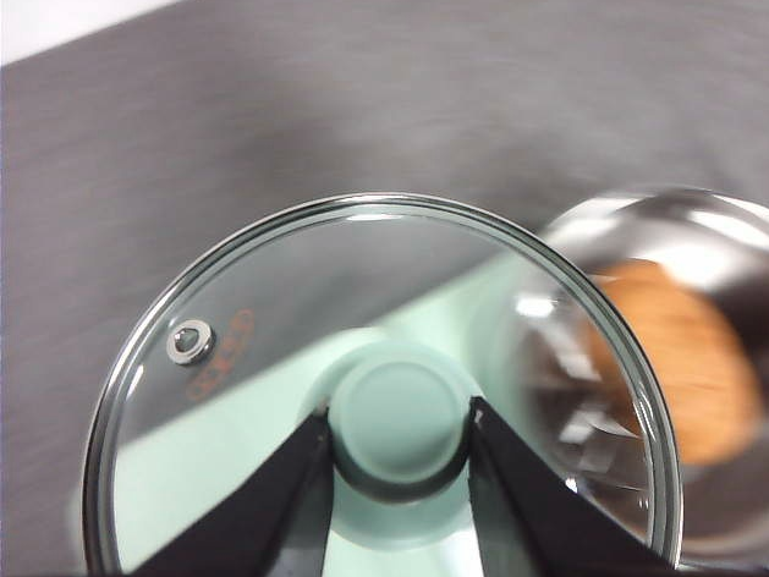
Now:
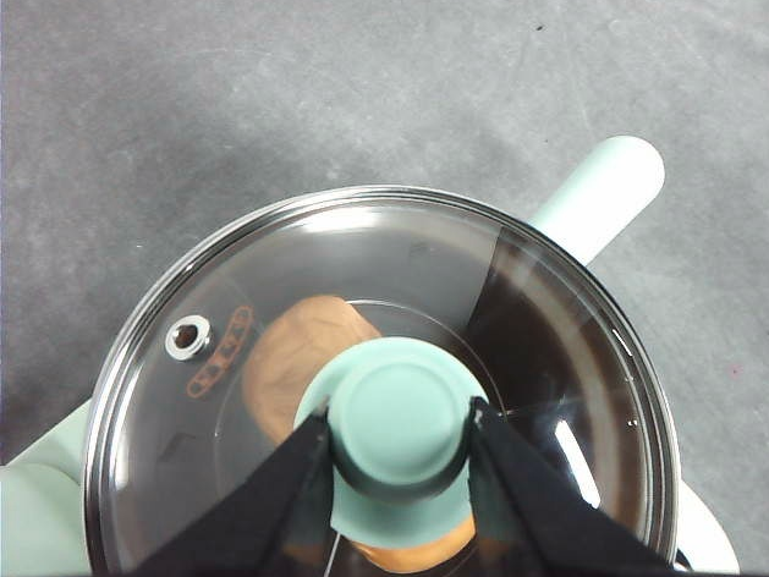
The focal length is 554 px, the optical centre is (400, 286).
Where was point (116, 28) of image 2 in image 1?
[428, 31]
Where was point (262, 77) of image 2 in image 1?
[535, 88]
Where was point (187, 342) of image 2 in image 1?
moved
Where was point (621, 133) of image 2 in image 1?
out of view
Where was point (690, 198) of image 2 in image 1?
out of view
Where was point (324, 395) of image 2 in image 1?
moved
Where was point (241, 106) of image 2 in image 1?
[516, 109]
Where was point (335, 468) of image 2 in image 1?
moved
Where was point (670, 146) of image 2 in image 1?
out of view
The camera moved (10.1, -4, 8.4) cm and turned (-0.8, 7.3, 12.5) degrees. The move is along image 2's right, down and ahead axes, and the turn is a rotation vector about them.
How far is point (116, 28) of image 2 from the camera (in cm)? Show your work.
In image 1: (428, 31)
Lens distortion: small
With the camera's turn undone = (428, 31) rotated by (0.8, -7.3, -12.5) degrees = (300, 27)
Parallax in x = 300 - 116 = 184 px
Pixels from centre = 300 - 400 = -100 px
Depth = (focal length · move right - pixels from centre · move ahead) / parallax = (554 · 10.1 - (-100) · 8.4) / 184 = (5595.4 - (-840)) / 184 = 6435.4 / 184 = 35.0 cm
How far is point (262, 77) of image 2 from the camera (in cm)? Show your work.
In image 1: (535, 88)
Lens distortion: small
With the camera's turn undone = (535, 88) rotated by (0.8, -7.3, -12.5) degrees = (417, 66)
Parallax in x = 417 - 262 = 155 px
Pixels from centre = 417 - 400 = 17 px
Depth = (focal length · move right - pixels from centre · move ahead) / parallax = (554 · 10.1 - 17 · 8.4) / 155 = (5595.4 - 142.8) / 155 = 5452.6 / 155 = 35.2 cm
